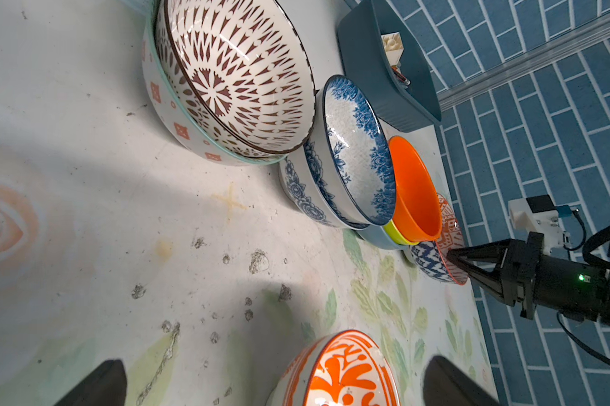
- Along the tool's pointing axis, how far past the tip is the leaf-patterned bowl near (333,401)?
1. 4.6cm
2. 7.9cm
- 2
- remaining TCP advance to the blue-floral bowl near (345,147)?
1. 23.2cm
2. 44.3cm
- 1
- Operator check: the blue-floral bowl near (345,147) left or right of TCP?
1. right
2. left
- 1
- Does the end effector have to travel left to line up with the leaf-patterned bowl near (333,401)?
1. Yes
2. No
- 2
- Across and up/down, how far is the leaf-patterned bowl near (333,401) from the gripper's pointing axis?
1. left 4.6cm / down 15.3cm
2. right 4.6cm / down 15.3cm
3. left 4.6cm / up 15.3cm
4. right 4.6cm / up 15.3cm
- 2
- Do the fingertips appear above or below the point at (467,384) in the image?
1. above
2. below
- 1
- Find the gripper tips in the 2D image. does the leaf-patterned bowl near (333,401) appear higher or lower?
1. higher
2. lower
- 2
